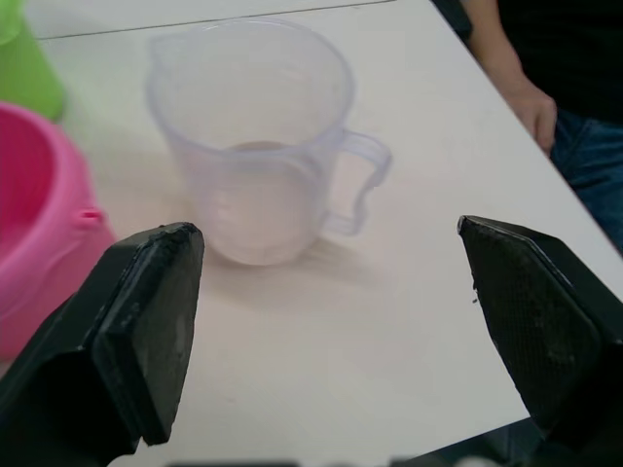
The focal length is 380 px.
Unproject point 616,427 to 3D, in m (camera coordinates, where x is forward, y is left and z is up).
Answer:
(0.056, -0.045, -0.029)

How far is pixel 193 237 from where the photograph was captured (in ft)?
0.295

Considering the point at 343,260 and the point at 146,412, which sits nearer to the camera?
the point at 146,412

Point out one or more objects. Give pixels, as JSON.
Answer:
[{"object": "clear cup", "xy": [255, 136]}]

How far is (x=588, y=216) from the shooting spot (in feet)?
0.891

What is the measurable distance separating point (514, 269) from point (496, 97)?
328mm

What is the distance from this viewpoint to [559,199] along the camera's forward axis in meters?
0.277

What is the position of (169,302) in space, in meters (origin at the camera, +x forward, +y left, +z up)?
(0.070, 0.026, -0.013)

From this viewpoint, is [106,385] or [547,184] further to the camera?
[547,184]

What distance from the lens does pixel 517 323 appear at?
75 mm

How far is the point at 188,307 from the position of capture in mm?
83

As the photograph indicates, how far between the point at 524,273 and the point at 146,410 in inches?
2.81

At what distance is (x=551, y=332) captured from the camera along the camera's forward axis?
2.55 inches

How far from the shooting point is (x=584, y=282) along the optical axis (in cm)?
6.2

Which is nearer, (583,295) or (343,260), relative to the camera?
(583,295)

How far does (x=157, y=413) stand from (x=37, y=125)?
0.151 meters

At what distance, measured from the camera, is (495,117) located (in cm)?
32.6

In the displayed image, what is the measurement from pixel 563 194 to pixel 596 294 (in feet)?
0.870
